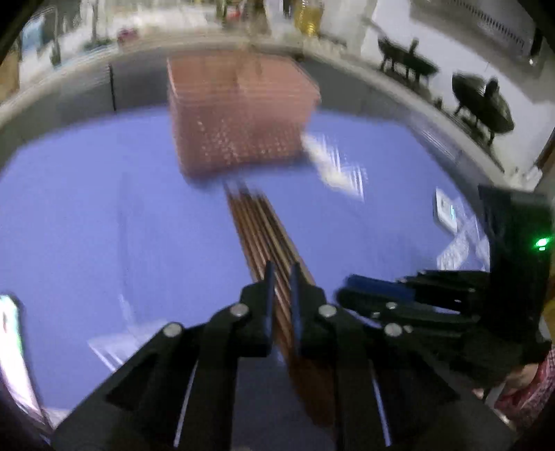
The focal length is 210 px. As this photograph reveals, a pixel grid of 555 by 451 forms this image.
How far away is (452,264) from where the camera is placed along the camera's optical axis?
266 mm

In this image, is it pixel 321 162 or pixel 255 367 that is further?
pixel 321 162

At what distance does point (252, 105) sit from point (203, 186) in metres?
0.102

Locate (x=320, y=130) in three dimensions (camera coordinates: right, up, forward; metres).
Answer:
(0.076, 0.168, 0.377)

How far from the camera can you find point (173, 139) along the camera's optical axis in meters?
0.262

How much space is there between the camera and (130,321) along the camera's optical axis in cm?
12.7

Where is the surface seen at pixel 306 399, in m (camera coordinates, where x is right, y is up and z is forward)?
(0.021, -0.148, 0.128)

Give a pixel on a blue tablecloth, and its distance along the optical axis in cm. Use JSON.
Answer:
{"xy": [104, 208], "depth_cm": 17.3}

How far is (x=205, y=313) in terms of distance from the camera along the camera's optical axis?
0.153 meters

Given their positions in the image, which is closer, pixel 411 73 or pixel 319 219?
pixel 319 219

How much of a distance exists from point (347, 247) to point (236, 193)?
13.5cm

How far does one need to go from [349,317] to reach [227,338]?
0.152 feet

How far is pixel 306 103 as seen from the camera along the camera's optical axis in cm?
21.2

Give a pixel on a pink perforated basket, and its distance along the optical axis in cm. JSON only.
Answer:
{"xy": [238, 114], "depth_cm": 18.6}

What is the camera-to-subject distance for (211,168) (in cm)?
22.8

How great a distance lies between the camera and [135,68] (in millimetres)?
413

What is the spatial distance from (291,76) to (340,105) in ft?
1.915

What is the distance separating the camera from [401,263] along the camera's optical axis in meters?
0.235

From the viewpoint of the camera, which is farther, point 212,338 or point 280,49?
point 280,49
